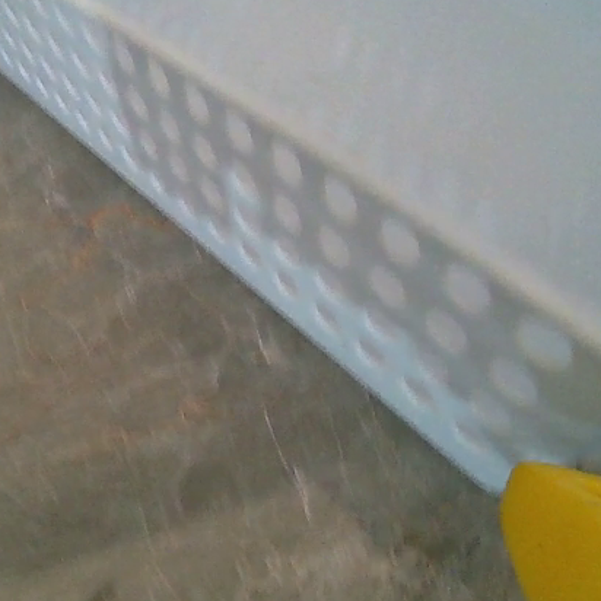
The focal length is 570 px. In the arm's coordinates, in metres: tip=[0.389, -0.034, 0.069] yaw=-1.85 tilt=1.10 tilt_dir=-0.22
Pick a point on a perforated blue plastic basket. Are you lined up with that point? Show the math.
Perforated blue plastic basket: pixel (358, 223)
Going straight down, the gripper lands at: (244, 559)
Error right in the picture ≈ 0.028 m
Error up in the picture ≈ 0.047 m
Picture right, in the arm's axes = (cos(yaw), sin(yaw)) = (cos(-1.85), sin(-1.85)) = (-0.276, -0.961)
Picture up, in the arm's axes = (-sin(yaw), cos(yaw)) = (0.961, -0.276)
Move = error right * picture right + error up * picture up = 0.028 * (-0.276, -0.961) + 0.047 * (0.961, -0.276) = (0.037, -0.040) m
New position = tip + move = (0.389, -0.034) + (0.037, -0.040) = (0.426, -0.074) m
Length of the move = sqrt(0.037^2 + (-0.040)^2) = 0.054 m
Lined up (within 0.02 m)? 0.054 >= 0.02, so no
